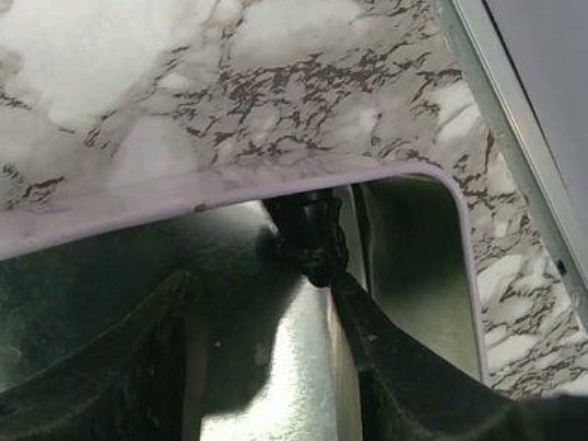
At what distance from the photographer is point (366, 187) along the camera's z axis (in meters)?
0.16

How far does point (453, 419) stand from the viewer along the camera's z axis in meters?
0.07

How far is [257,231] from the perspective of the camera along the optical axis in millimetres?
160

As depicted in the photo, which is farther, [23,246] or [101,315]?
[101,315]

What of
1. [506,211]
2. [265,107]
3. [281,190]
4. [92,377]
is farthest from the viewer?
[506,211]

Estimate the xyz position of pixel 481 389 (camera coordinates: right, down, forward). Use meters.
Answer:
(0.023, 0.021, 0.082)

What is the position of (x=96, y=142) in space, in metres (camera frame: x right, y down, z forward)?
(-0.044, -0.017, 0.145)

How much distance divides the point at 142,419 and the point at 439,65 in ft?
0.41

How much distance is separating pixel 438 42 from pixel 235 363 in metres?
0.10

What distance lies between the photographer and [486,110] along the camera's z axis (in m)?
0.24

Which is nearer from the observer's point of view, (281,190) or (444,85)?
(281,190)

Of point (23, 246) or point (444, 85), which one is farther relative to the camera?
point (444, 85)

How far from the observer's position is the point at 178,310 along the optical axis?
0.385ft

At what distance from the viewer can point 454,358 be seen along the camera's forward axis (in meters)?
0.14

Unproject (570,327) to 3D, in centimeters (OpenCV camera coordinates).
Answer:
(8.5, 3.3, 20.2)

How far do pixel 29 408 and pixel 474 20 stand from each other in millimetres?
207

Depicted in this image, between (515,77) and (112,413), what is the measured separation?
20.9 centimetres

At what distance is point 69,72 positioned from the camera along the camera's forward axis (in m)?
0.14

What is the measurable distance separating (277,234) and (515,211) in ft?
0.24

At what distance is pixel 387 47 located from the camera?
167 mm

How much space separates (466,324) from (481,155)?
6.7 centimetres

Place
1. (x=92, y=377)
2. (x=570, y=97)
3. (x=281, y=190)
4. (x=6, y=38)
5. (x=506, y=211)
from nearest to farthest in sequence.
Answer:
(x=92, y=377) → (x=281, y=190) → (x=6, y=38) → (x=506, y=211) → (x=570, y=97)

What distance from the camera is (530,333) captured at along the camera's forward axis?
7.76 inches
